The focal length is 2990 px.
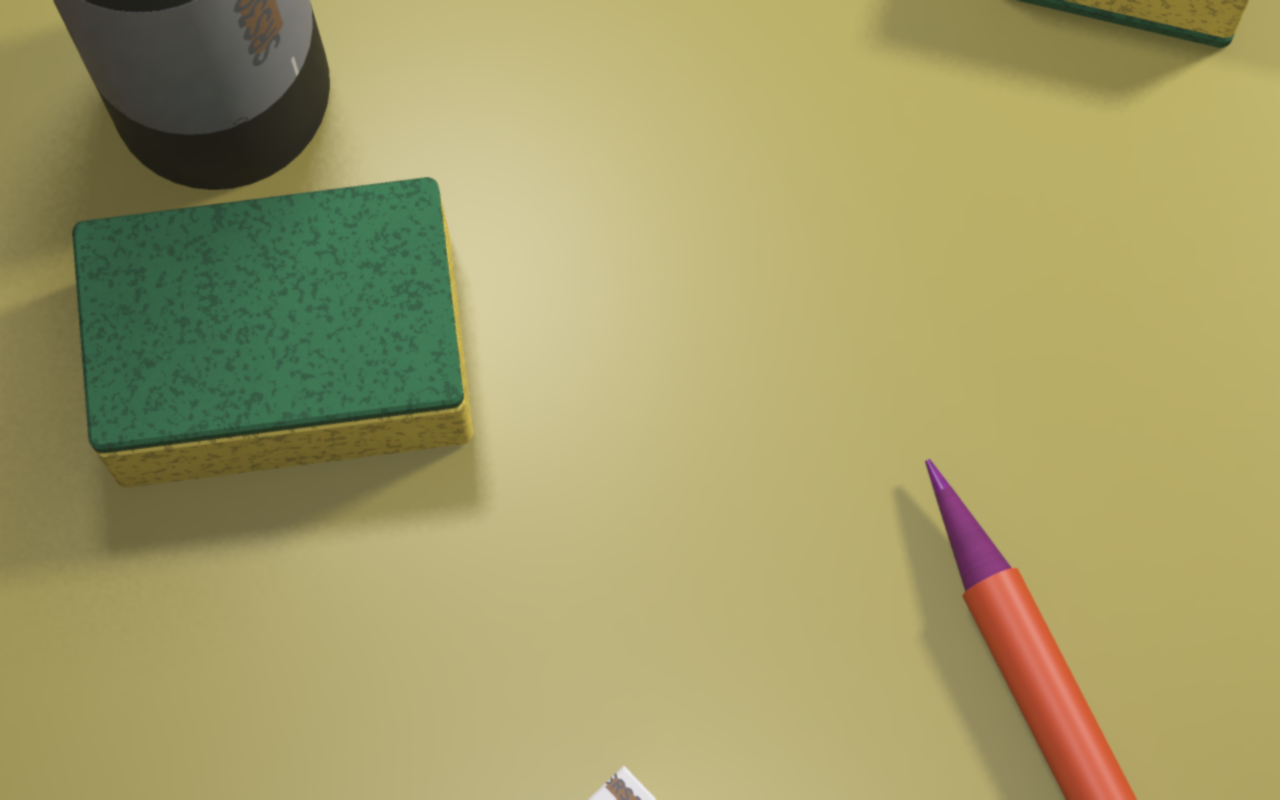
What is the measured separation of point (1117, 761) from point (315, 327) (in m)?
0.227

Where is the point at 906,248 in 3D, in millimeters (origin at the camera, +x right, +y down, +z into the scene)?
(71, -40, 792)

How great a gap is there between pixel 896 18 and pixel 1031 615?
17.2 cm

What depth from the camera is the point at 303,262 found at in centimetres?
75.1

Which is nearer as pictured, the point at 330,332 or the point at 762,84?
the point at 330,332

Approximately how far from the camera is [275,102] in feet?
2.507

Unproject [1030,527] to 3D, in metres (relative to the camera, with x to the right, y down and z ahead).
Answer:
(0.101, 0.033, 0.769)

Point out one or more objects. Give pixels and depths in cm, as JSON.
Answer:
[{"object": "sponge", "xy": [271, 332], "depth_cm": 74.6}]

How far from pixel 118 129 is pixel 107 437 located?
97mm

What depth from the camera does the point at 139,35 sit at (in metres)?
0.702

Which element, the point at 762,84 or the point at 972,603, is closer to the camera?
the point at 972,603

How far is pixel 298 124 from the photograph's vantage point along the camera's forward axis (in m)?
0.787

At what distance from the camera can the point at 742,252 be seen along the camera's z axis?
0.792 metres

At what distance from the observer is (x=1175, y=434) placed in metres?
0.776

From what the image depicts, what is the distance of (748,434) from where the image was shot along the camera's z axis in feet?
2.551

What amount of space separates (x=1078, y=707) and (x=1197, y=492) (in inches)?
2.76

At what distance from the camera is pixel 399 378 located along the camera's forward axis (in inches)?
29.21
